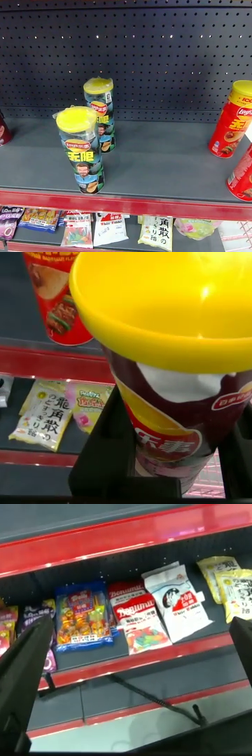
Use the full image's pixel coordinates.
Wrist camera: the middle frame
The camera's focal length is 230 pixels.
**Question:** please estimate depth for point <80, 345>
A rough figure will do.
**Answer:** Around 30 centimetres.

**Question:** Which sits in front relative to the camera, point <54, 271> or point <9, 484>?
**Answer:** Point <54, 271>.

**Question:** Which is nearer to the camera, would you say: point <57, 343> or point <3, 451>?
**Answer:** Point <57, 343>.

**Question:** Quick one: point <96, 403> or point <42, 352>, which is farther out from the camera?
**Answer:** Point <96, 403>.

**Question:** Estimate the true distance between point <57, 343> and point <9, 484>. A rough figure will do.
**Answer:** Around 92 centimetres.

